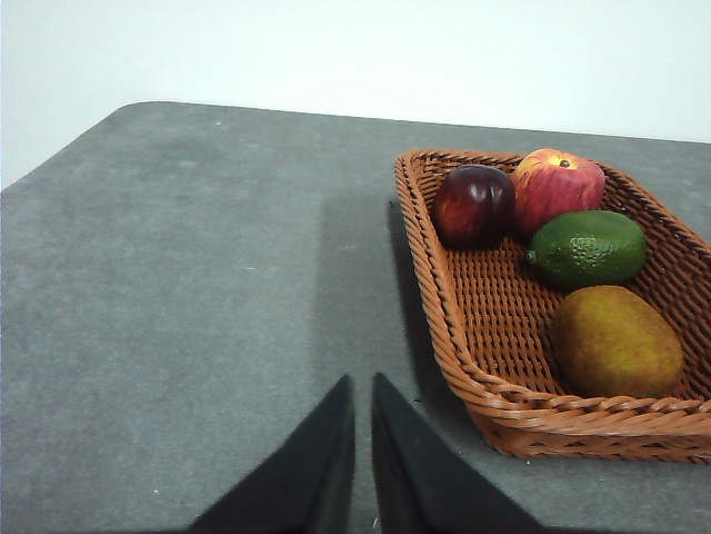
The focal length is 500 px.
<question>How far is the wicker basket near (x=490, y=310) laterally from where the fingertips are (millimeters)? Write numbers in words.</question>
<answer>Eighty-three millimetres to the right.</answer>
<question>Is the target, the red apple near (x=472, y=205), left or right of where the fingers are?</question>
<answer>Right.</answer>
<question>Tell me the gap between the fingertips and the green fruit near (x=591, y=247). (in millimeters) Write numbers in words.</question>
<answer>Two hundred fifty-eight millimetres.</answer>
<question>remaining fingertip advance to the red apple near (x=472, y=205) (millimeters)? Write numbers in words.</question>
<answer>Two hundred fifty-four millimetres.</answer>
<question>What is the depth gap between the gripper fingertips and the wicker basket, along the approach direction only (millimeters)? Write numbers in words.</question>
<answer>One hundred ninety-seven millimetres.</answer>
